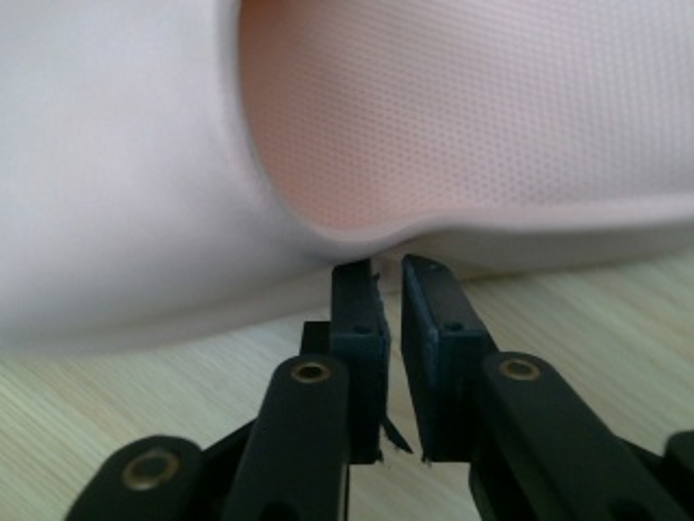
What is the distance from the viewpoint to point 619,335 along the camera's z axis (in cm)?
13.2

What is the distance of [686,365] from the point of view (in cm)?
13.0

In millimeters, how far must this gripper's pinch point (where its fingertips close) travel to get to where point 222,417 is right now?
68

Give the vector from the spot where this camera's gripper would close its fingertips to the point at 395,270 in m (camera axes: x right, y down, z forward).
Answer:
(0.004, -0.004, 0.009)

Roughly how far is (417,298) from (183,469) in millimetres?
48

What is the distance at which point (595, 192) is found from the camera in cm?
10.9

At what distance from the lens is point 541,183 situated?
10.9 centimetres

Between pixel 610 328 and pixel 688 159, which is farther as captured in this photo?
pixel 610 328

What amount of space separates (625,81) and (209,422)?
153mm

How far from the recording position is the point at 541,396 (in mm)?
65

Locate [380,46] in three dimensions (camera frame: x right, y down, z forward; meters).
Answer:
(0.008, -0.053, 0.117)

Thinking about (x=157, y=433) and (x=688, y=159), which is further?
(x=157, y=433)

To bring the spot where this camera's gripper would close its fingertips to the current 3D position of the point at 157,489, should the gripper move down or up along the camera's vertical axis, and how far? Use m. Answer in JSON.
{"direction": "down", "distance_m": 0.020}

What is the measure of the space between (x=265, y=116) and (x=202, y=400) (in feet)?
0.280

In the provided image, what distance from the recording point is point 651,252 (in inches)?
4.97

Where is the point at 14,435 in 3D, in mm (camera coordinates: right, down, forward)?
(-105, 55, 148)

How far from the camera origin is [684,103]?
0.403 feet

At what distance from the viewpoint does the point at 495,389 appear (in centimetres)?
6.7

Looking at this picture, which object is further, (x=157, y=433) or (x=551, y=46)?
(x=157, y=433)

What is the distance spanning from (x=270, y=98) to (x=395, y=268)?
5.4 cm

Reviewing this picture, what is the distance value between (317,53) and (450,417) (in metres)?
0.093

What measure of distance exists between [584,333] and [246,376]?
9.9 centimetres

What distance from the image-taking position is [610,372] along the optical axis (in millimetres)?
132

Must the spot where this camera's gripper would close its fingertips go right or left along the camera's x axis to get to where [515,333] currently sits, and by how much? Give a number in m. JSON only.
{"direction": "right", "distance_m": 0.040}

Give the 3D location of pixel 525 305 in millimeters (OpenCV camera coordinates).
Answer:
(51, 13, 135)
